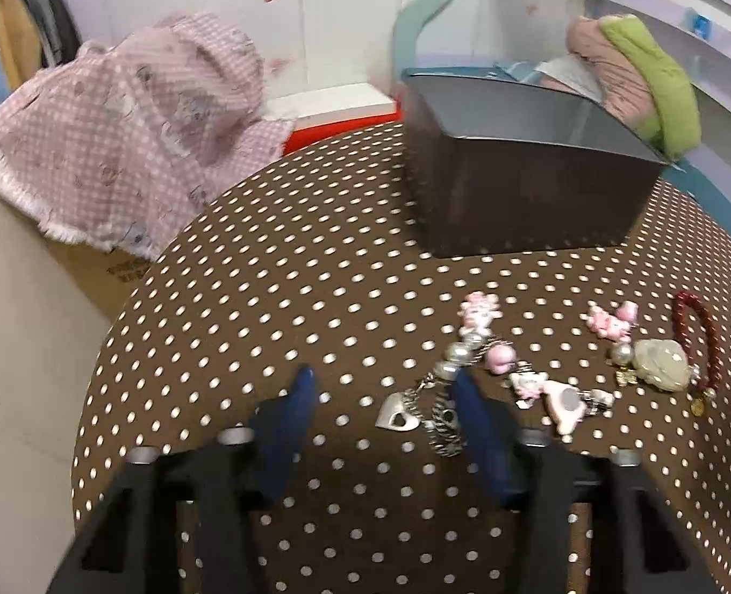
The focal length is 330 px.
the depth at the surface at (220, 299)? (Unit: millimetres) Leave out the unit. Answer: 156
From the camera's point of view, is the surface at (337, 212) more than 430 millimeters away? (Y/N) Answer: N
Find the depth of the surface at (620, 344). (Unit: millimetres) Leave out the unit. Answer: 123
How far are the surface at (337, 212) and the surface at (620, 344) from each other? (Unit: millimetres) Leave out the unit. Answer: 170
